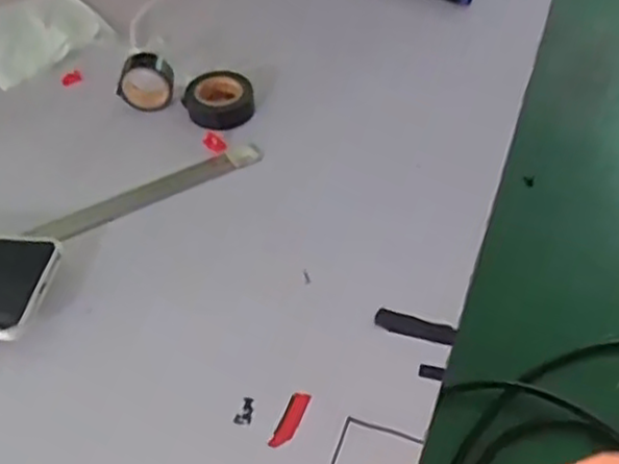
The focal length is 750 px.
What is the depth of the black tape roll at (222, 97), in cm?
59.2
